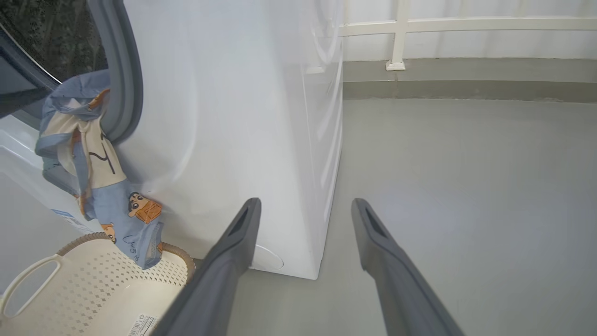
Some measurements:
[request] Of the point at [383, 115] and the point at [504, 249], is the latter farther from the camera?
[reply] No
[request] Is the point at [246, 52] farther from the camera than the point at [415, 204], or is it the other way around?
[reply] The point at [415, 204] lies farther out.
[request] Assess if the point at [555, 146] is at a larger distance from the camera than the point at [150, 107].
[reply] Yes
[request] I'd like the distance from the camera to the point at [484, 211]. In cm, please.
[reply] 47.0 centimeters from the camera.
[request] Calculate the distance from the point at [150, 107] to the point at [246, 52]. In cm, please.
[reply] The distance is about 14.2 centimeters.
